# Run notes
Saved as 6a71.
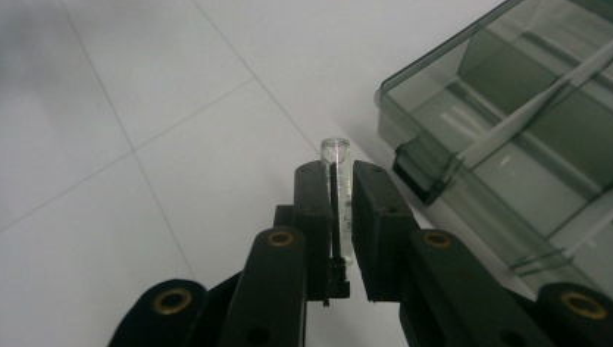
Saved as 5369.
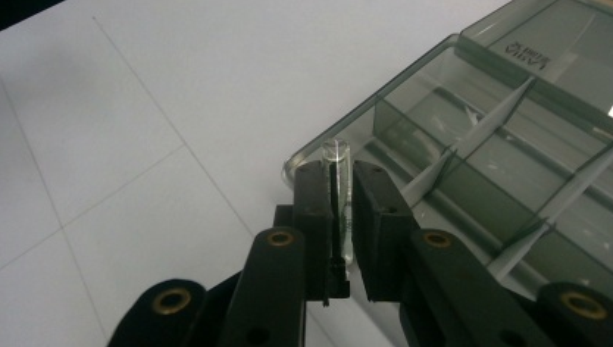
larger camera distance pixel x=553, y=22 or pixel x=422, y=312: pixel x=553, y=22
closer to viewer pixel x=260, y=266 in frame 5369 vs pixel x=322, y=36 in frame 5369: pixel x=260, y=266 in frame 5369
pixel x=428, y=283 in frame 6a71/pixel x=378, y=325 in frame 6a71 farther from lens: pixel x=378, y=325 in frame 6a71
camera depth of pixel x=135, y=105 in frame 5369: 24.4 centimetres
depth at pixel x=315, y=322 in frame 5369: 15.9 centimetres
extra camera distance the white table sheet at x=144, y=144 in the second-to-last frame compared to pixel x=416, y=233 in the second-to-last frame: 13.1 centimetres
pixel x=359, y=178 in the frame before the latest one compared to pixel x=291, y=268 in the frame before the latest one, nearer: pixel x=291, y=268 in the frame before the latest one
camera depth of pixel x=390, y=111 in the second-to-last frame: 14.8 centimetres
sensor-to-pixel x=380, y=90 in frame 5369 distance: 17.0 centimetres
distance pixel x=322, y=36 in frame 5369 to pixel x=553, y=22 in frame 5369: 16.7 centimetres
